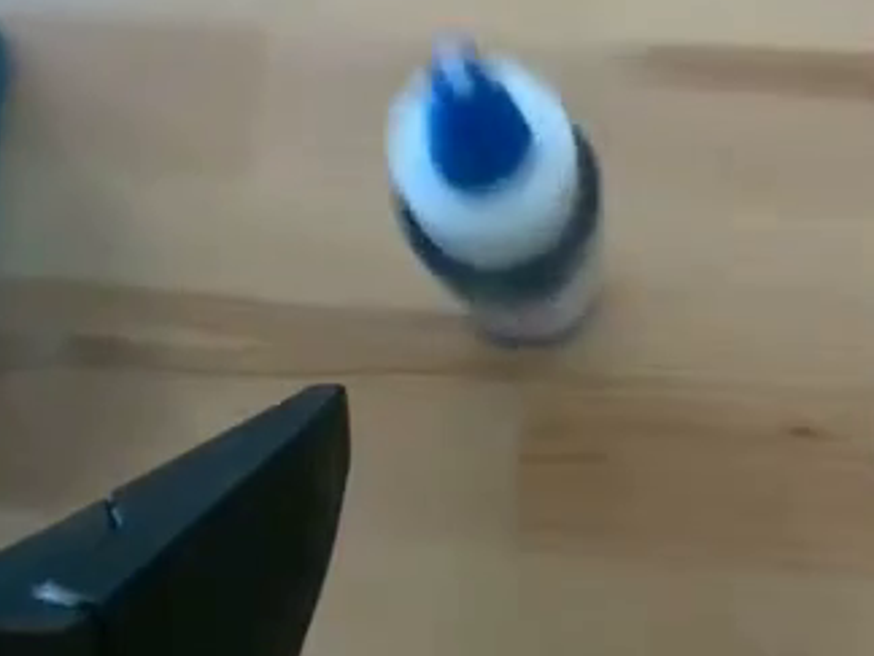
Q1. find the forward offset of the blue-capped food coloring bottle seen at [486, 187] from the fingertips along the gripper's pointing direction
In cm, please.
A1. 4

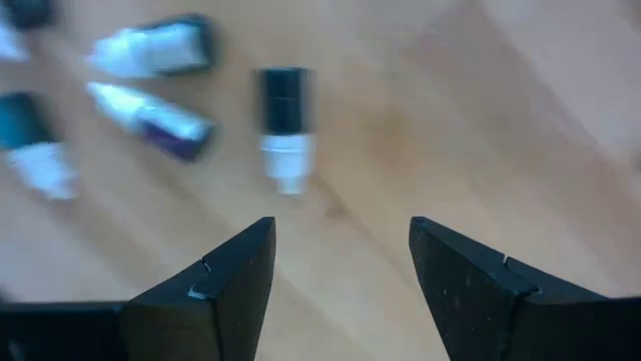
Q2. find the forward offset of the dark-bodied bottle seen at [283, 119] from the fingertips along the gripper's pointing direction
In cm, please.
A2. 2

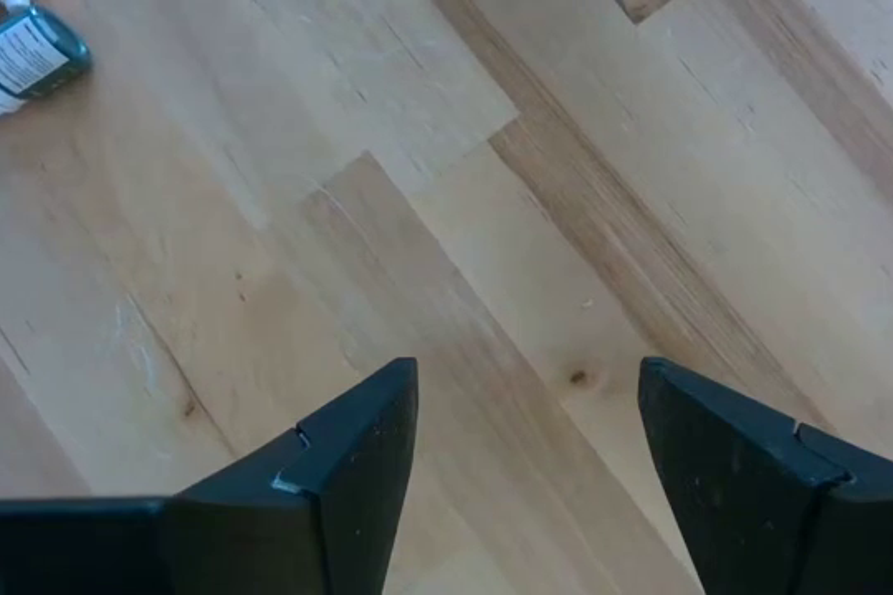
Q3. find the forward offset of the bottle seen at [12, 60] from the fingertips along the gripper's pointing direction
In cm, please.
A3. 7

